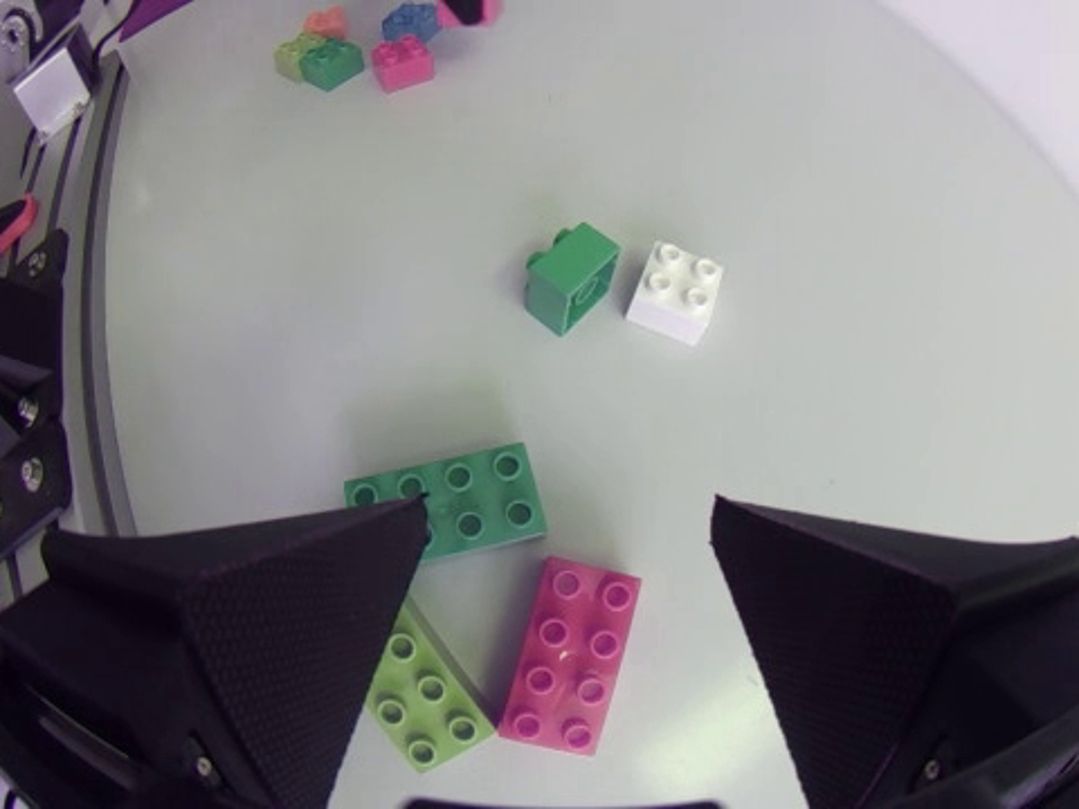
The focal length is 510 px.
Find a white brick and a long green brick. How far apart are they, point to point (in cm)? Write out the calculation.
White brick: at (675, 295), depth ≈ 19.7 cm
Long green brick: at (450, 500), depth ≈ 15.7 cm
Offset in the image plane ≈ 10.6 cm
Depth offset = 19.7 − 15.7 = 4.0 cm
Total distance = √(offset in the image plane² + depth offset²) = √(10.6² + 4.0²) = 11.3 cm
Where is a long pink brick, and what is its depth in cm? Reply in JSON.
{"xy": [576, 655], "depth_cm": 14.2}
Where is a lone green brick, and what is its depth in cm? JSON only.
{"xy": [569, 277], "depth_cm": 18.2}
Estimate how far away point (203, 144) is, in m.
0.24
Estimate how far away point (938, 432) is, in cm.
21.0
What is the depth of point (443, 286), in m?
0.21
